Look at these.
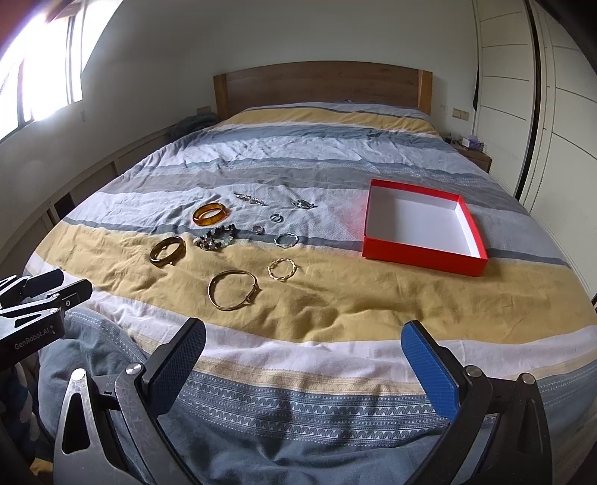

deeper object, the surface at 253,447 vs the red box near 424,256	The red box near 424,256
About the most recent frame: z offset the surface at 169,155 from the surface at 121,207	417mm
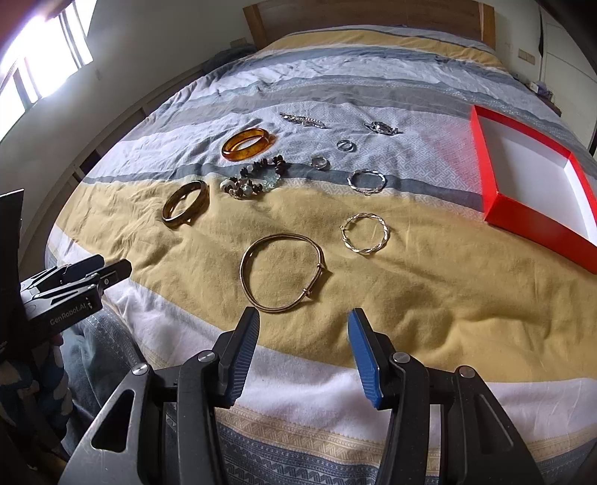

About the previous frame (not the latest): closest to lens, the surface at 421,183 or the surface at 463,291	The surface at 463,291
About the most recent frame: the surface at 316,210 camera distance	211mm
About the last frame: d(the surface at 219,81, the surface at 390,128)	956mm
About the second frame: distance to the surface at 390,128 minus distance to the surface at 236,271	83mm
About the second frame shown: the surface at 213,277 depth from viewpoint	188mm
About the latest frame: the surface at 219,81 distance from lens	786mm
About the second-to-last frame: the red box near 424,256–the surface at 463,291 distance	79mm
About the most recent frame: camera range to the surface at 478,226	165mm
